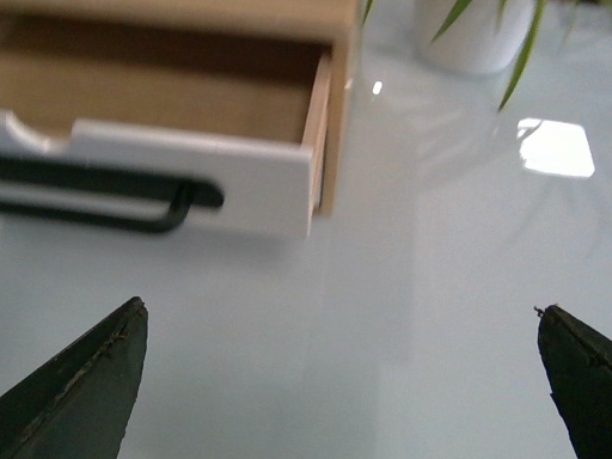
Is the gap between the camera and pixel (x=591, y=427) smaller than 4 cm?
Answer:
No.
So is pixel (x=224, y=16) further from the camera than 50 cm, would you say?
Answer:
No.
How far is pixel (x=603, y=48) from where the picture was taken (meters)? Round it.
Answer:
Pixel (x=603, y=48) sits about 0.70 m away.
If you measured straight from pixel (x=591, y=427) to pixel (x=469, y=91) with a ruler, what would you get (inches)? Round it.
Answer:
It's about 24 in.
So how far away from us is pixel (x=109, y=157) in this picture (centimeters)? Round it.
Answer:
27 cm or so.
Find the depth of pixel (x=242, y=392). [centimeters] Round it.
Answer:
It's 37 cm away.
